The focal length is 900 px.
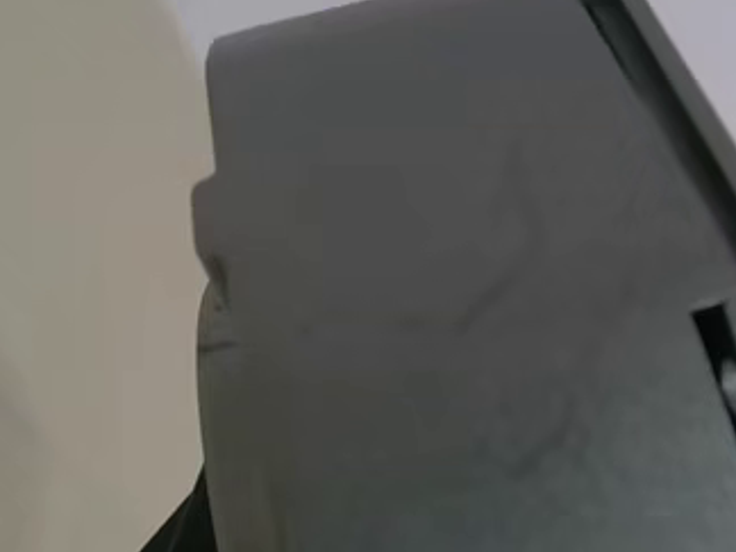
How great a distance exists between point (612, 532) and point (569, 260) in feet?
0.06

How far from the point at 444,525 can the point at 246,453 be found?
1.5 cm

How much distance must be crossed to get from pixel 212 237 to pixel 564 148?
0.03 m

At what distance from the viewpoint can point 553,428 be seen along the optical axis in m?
0.06

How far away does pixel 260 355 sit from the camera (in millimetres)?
65

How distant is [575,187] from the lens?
6.6 cm

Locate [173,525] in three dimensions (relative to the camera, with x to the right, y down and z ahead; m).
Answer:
(-0.017, 0.022, 0.081)

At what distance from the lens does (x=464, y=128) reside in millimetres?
71

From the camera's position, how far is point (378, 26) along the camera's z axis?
8.1 centimetres

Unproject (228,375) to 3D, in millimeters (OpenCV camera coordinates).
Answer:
(-10, 7, 65)

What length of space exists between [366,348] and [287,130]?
21mm

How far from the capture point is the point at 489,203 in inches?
2.63

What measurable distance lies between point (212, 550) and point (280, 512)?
0.055ft

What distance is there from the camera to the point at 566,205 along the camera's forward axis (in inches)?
2.57

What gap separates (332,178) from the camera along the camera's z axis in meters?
0.07

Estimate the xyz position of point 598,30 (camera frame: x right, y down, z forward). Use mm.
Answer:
(19, -21, 75)

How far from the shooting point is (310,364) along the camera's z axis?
0.06 metres
